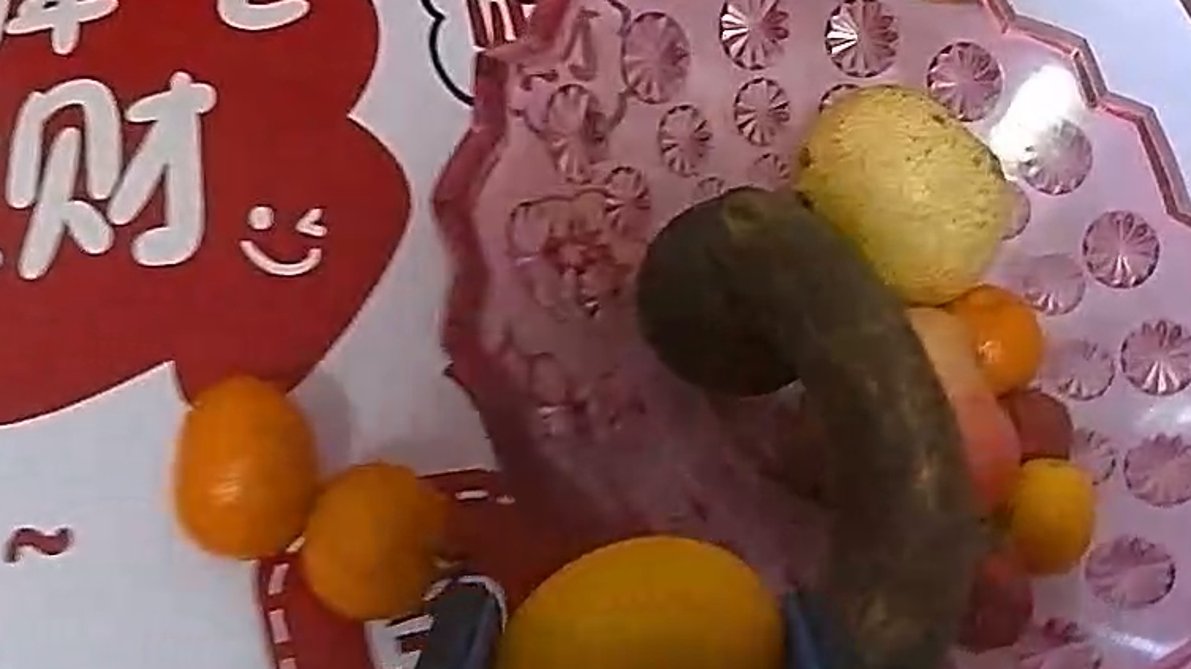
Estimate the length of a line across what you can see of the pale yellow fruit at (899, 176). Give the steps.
Real span ≈ 7.1 cm
Endpoints: (826, 100), (987, 268)
Span in the image = √((987 - 826)² + (268 - 100)²) = 233 px
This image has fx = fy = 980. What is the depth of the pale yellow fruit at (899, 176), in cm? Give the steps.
Depth = focal length · real span / span in the image = 980 · 7.1 / 233 = 29.9 cm
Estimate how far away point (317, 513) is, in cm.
22.7
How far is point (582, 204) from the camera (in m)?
0.275
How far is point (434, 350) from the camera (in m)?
0.285
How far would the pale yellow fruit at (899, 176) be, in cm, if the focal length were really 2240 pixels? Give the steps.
Depth = focal length · real span / span in the image = 2240 · 7.1 / 233 = 68.3 cm
